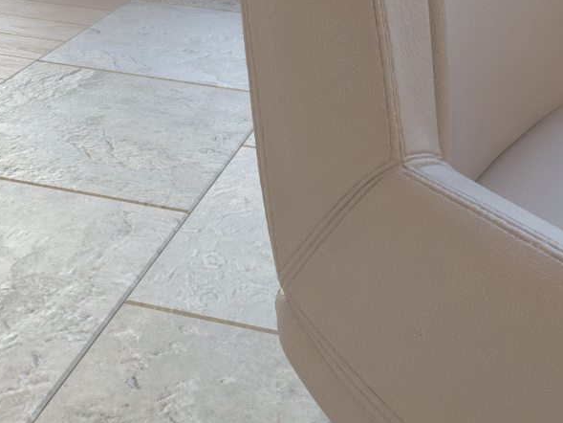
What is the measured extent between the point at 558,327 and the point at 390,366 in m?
0.16

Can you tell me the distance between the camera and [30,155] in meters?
1.89

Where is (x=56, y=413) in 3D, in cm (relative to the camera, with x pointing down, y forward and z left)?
(28, 113, 32)

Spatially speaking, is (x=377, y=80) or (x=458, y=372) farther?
(x=377, y=80)

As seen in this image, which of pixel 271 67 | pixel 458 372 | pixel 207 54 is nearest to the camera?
pixel 458 372

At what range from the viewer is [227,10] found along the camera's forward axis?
3000 mm

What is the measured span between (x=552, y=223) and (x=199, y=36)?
2040 millimetres

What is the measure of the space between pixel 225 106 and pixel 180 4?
36.9 inches

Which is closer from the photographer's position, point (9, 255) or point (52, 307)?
point (52, 307)

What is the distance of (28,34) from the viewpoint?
2.64 m

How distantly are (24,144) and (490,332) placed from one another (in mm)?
1551

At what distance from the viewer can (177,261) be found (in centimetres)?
152

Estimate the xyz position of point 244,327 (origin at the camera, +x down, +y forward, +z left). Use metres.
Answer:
(0.19, 1.36, 0.06)

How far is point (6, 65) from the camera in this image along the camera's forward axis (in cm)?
239

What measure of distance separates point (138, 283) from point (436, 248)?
0.91 metres

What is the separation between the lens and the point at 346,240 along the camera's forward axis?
0.71 meters

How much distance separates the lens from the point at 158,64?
247cm

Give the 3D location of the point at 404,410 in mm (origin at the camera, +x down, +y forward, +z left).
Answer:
(156, 655, -99)

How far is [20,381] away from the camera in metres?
1.19

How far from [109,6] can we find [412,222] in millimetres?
2500

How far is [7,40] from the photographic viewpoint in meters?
2.58

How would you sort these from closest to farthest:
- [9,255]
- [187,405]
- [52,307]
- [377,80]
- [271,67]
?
[377,80]
[271,67]
[187,405]
[52,307]
[9,255]

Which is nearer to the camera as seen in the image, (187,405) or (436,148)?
(436,148)
